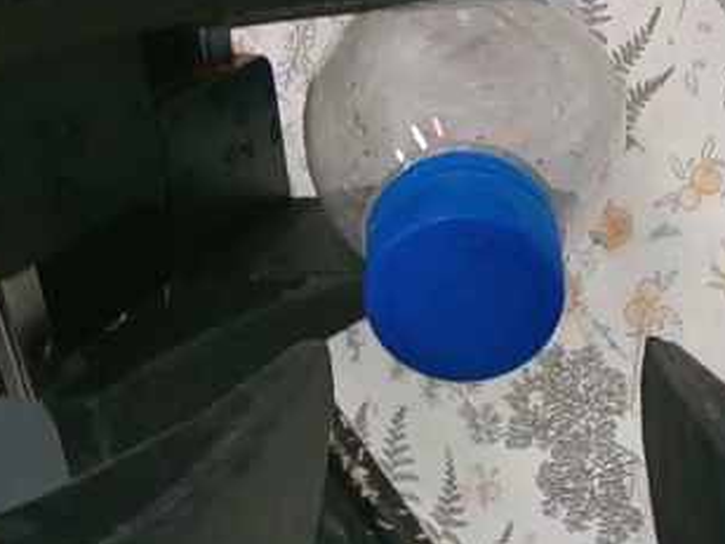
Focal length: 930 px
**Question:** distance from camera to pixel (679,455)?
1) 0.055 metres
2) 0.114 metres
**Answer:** 2

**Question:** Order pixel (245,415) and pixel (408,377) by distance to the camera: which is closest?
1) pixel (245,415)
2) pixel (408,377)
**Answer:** 1

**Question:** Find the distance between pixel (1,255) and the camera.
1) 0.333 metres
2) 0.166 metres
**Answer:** 2

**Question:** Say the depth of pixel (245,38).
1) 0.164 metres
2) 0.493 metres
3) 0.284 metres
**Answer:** 2

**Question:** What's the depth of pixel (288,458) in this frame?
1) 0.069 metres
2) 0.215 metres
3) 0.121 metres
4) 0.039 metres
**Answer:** 3

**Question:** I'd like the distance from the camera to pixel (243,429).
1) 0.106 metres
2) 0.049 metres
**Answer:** 1

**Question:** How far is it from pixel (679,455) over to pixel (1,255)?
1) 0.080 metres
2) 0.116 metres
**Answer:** 2

